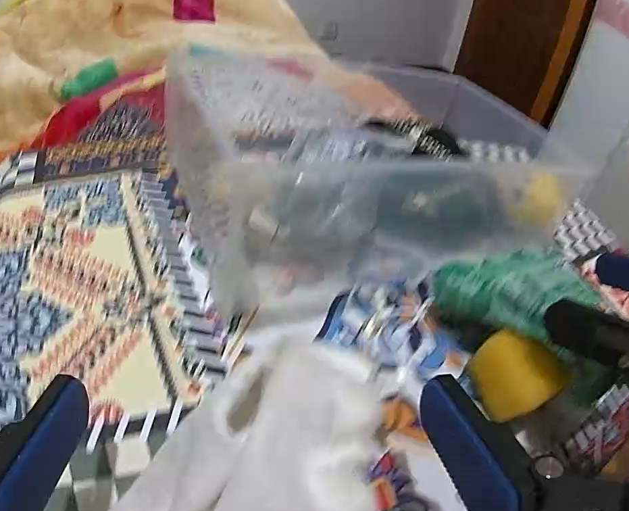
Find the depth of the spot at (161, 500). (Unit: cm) 9.3 cm.
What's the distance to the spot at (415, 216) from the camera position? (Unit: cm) 18.4 cm.
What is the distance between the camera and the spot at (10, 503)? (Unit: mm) 50 mm.
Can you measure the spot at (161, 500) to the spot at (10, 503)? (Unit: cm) 5.0 cm.
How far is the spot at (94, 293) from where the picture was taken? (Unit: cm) 17.0 cm.
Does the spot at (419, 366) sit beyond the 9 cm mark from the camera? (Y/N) Y.
